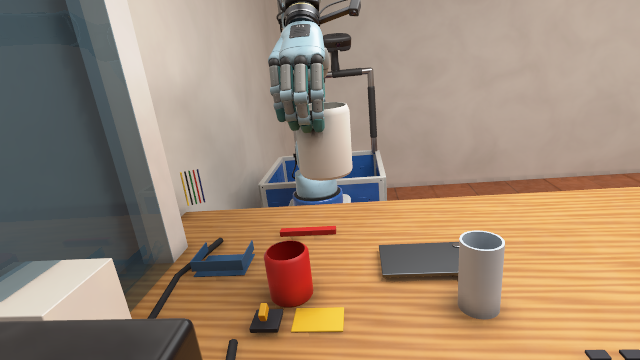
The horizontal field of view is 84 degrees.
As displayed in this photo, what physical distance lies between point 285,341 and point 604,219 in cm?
81.6

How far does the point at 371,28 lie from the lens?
2838 mm

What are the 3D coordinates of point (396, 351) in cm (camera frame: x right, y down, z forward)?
(11.8, 26.4, 54.3)

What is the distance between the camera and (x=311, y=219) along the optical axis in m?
1.027

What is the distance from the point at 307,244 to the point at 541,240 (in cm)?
54.1

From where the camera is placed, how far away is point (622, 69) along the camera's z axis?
2766 millimetres

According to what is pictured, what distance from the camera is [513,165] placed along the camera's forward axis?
3.091m

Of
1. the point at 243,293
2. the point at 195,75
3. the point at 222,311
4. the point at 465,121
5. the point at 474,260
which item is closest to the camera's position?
the point at 474,260

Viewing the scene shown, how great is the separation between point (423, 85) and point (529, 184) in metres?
1.240

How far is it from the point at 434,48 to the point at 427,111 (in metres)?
0.503

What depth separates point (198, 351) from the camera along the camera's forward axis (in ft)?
0.213

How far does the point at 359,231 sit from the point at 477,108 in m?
2.483

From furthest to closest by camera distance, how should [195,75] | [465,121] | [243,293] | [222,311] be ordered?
[465,121], [195,75], [243,293], [222,311]

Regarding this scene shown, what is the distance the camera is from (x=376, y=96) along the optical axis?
3008 millimetres

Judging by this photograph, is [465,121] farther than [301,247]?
Yes

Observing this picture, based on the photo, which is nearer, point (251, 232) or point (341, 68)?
point (251, 232)

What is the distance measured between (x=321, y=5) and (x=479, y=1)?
47.84 inches

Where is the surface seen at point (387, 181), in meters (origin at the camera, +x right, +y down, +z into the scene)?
(0.621, 0.014, 3.247)

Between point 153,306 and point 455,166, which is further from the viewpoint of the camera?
point 455,166

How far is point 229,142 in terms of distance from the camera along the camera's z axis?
1614 millimetres

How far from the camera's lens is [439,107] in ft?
9.806

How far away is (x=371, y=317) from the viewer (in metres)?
0.619

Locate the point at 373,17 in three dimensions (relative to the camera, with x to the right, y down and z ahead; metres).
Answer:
(0.426, -1.293, 2.810)
